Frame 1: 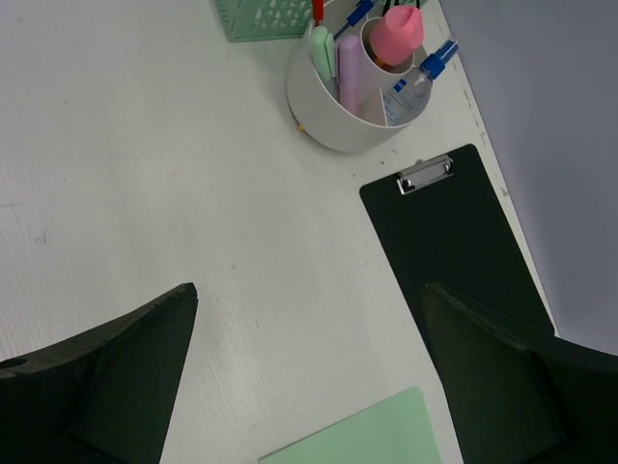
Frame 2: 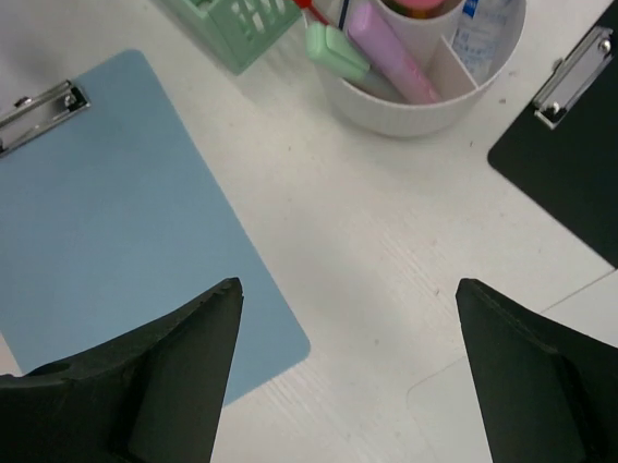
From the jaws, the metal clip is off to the right as seen in the photo.
